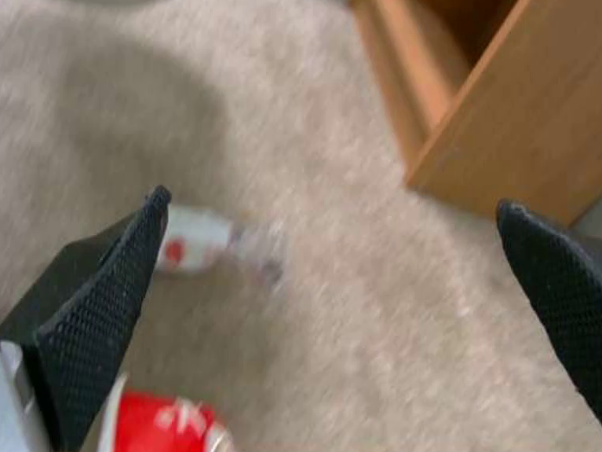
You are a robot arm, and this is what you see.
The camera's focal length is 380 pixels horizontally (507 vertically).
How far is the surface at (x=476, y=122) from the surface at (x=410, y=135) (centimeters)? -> 9.1 cm
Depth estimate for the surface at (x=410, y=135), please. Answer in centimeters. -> 52.1 cm
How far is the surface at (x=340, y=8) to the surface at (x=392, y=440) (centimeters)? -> 56.8 cm
